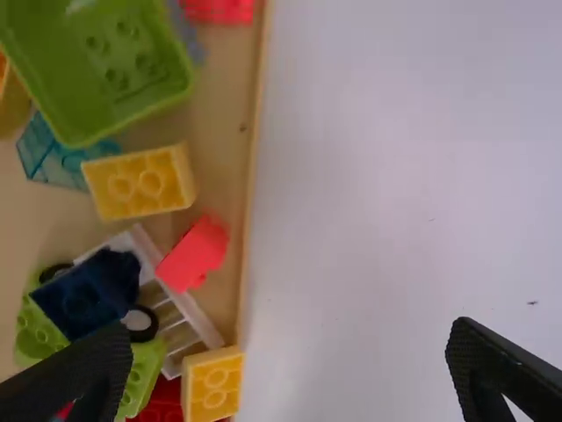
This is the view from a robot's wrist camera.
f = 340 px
Which lies at the greater depth: the red brick @ (x=195, y=253) or the point at (x=460, y=368)?
Options: the point at (x=460, y=368) | the red brick @ (x=195, y=253)
the red brick @ (x=195, y=253)
Determine whether the smaller yellow brick @ (x=212, y=383) is positioned at a distance of less than 0.3 metres from the camera.
Options: No | Yes
Yes
The point at (x=296, y=34) is how far from the camera?
Options: 0.11 metres | 0.17 metres
0.17 metres
does the point at (x=342, y=90) exceed 0.1 metres in distance from the camera
Options: No | Yes
Yes
Tell me which of the point at (x=13, y=231) and the point at (x=139, y=65) sits nearer to the lens.
Options: the point at (x=13, y=231) | the point at (x=139, y=65)
the point at (x=139, y=65)
What's the length of the vector from the point at (x=139, y=65) to the smaller yellow brick @ (x=212, y=383)?
Options: 0.81 metres | 0.17 metres | 0.37 metres | 1.75 metres
0.17 metres
How far is the point at (x=348, y=232) from me, looking through this camera?
Options: 0.21 metres | 0.05 metres | 0.08 metres | 0.13 metres
0.21 metres
Find the real distance, not the image one, between the point at (x=296, y=34) and the red brick @ (x=195, y=253).
Options: 0.12 metres | 0.06 metres
0.12 metres
